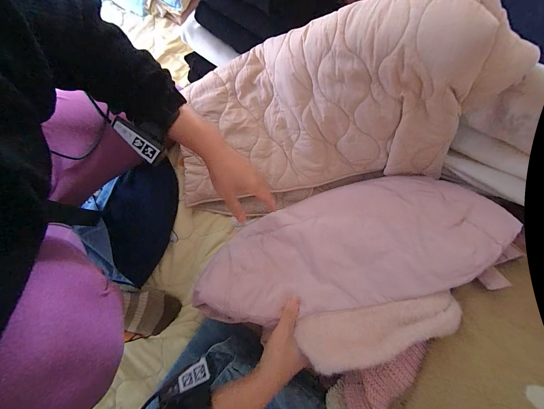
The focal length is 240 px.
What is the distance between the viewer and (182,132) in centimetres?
31.9

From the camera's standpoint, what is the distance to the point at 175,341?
51.7cm

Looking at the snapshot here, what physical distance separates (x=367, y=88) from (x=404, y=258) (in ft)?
0.861

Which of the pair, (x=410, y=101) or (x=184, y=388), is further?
(x=410, y=101)

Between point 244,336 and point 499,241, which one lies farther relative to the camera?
point 244,336

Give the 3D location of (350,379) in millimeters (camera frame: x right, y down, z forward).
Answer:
(124, 277, 383)

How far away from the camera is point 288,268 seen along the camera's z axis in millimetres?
411

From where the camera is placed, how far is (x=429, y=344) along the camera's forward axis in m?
0.335

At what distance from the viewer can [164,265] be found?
549 millimetres

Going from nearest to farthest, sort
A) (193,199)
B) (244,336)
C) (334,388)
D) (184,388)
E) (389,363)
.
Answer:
(184,388), (389,363), (334,388), (244,336), (193,199)

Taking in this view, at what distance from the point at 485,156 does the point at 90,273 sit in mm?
600

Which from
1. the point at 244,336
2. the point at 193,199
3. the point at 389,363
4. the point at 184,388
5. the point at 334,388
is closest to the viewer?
the point at 184,388

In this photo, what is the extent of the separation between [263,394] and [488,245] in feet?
1.167

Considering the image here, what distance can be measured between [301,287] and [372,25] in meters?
0.372

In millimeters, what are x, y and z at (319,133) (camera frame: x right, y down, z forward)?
(90, -133, 457)

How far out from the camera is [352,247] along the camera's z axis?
0.396 metres

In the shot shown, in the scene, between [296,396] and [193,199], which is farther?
[193,199]

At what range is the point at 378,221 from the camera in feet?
1.321

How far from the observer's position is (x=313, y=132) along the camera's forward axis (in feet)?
1.495

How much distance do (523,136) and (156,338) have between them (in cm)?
76.4

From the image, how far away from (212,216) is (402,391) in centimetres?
46.3

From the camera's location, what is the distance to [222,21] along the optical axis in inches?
19.51

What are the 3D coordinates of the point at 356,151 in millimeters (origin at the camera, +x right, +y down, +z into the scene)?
(167, -104, 476)
